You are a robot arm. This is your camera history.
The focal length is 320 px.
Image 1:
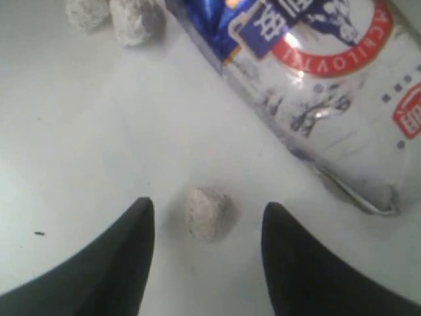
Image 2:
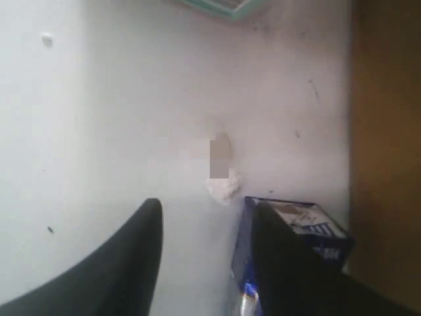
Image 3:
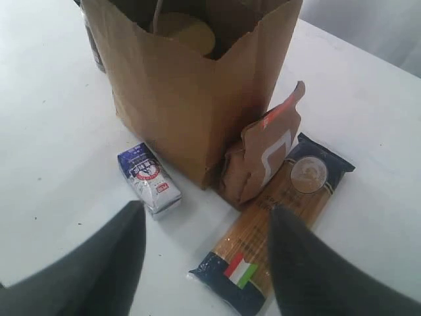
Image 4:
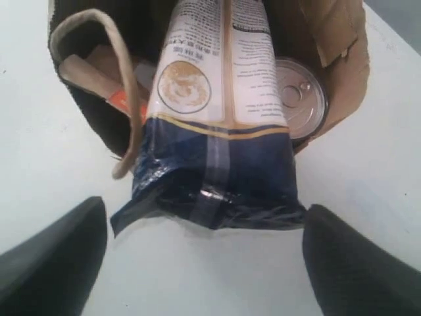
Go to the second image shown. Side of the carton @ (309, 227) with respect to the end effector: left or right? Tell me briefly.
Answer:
Right.
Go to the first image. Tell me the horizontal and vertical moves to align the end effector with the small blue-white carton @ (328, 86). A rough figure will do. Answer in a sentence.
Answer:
33 mm to the right and 56 mm up should do it.
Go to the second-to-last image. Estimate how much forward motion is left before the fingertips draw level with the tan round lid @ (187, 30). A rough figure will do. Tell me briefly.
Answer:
Looks like 377 mm.
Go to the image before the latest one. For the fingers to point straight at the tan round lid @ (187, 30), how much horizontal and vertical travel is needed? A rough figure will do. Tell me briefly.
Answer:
About 25 mm to the left and 62 mm up.
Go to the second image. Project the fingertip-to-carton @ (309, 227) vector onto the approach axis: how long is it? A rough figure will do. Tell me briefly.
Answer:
33 mm.
